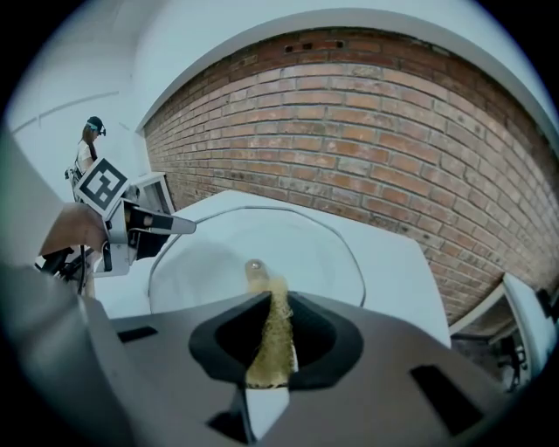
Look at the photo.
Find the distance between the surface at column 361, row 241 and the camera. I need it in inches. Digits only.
12.7
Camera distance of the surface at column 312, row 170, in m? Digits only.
0.493
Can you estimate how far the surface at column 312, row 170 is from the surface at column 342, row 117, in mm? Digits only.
225
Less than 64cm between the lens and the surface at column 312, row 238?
Yes.
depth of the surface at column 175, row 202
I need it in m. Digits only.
1.313
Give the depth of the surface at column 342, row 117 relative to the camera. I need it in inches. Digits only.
13.7
